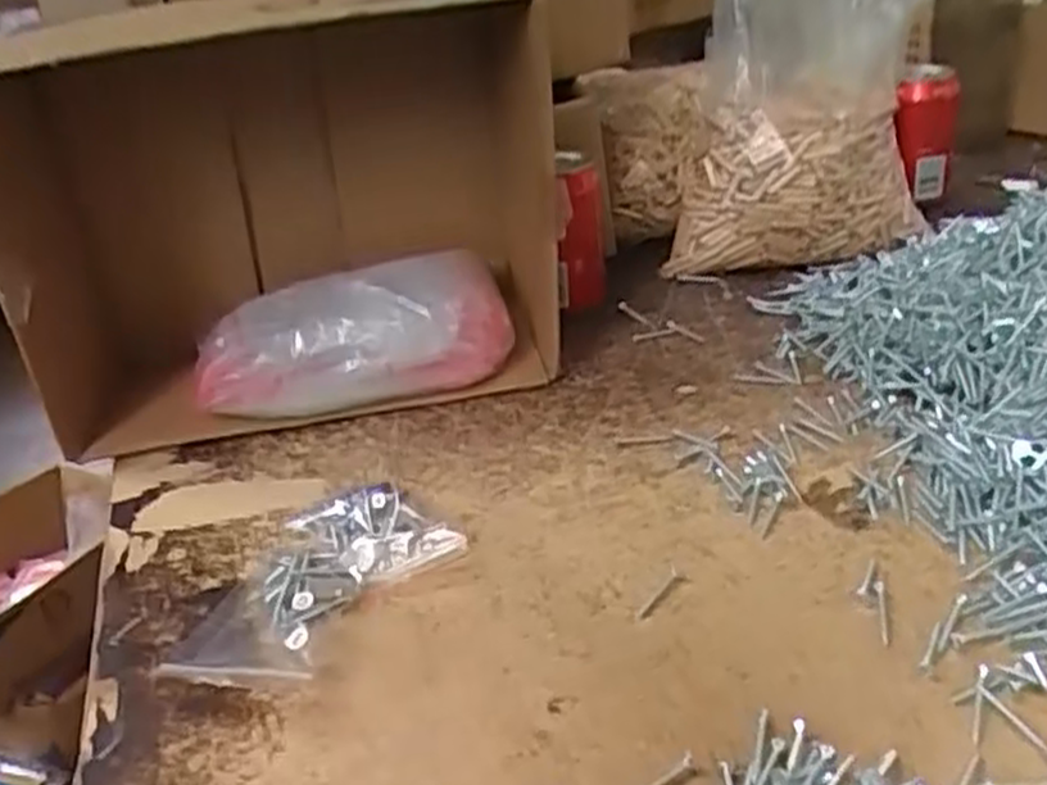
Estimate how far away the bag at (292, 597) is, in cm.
45.6
